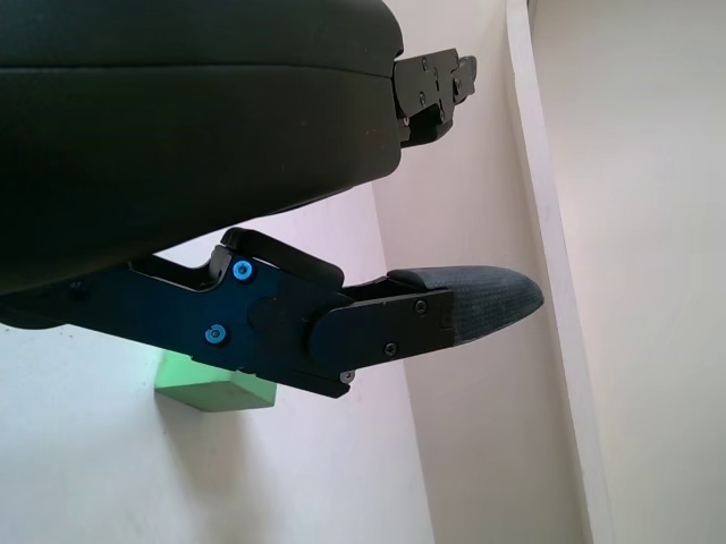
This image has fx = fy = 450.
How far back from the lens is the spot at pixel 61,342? Measured from the camera, the spot at pixel 61,342 is 17.2 centimetres away.
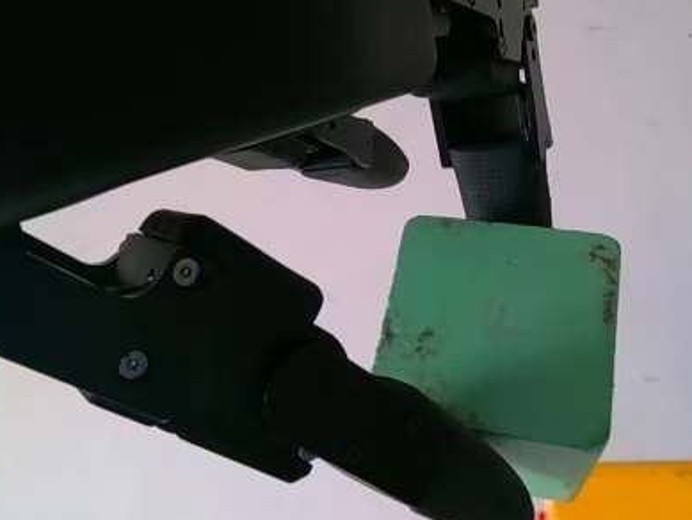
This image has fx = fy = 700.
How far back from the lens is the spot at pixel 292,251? Measured from the camera, the spot at pixel 292,251 is 41.1 centimetres away.
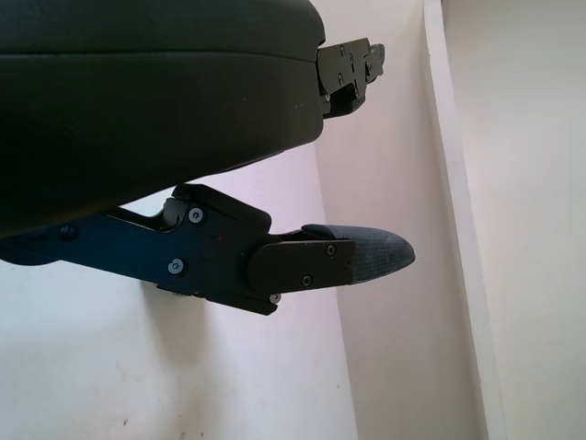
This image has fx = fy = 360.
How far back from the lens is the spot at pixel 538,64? Measured from the camera, the spot at pixel 538,64 is 49.0 centimetres away.
